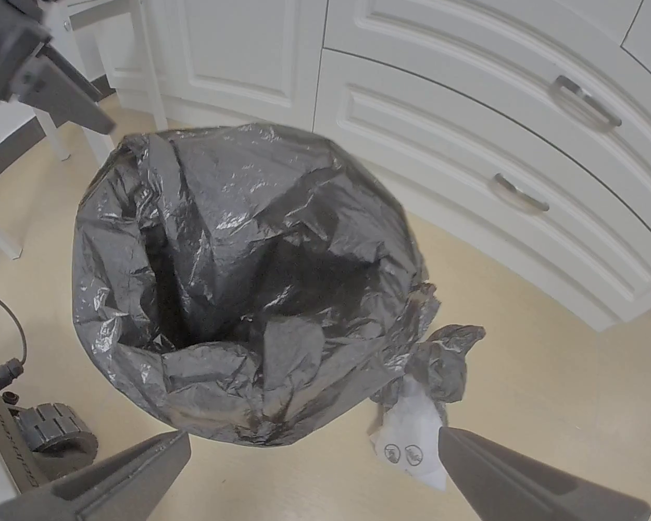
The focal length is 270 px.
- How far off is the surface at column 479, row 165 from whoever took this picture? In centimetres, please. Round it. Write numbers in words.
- forty-two centimetres
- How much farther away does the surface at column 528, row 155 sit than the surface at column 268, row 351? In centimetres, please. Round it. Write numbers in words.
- twenty-four centimetres
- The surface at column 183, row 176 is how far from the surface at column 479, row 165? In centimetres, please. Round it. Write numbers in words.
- forty-five centimetres
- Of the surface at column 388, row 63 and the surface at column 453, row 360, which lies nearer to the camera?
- the surface at column 453, row 360
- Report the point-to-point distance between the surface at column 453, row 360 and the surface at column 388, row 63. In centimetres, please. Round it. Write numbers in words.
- forty-three centimetres
